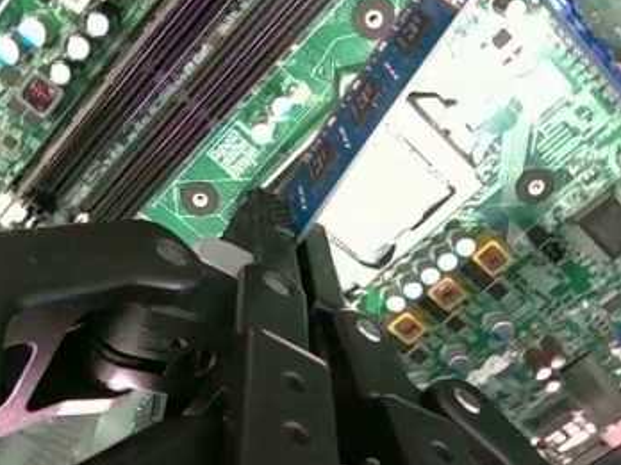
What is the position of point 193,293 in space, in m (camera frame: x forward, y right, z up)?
(0.114, -0.019, -0.010)

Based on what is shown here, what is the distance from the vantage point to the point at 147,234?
0.117 metres

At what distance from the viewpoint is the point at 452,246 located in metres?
0.238

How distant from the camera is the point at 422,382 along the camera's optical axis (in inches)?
10.32

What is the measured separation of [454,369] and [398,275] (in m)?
0.048

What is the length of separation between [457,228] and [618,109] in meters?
0.058

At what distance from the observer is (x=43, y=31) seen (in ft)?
0.637

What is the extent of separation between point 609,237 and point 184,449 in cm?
19.8

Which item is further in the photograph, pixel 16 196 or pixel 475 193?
pixel 475 193

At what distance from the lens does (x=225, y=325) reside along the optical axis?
0.112 m

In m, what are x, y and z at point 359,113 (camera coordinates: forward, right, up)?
(0.168, 0.011, 0.027)

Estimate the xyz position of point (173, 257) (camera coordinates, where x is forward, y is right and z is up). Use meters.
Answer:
(0.115, -0.022, -0.004)

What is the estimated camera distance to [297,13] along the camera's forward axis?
8.00 inches

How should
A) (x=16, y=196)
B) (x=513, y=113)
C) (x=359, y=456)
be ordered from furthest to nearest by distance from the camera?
(x=513, y=113)
(x=16, y=196)
(x=359, y=456)

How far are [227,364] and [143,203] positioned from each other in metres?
0.136

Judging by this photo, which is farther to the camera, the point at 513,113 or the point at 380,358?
the point at 513,113

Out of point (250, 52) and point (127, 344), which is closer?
point (127, 344)

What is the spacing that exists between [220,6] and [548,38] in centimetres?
9.4

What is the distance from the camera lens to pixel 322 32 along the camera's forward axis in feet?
0.689

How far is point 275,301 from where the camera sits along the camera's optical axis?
0.393ft

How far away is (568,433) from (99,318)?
0.221m

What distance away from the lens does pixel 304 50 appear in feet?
0.695

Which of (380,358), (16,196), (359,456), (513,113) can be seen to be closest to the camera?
(359,456)
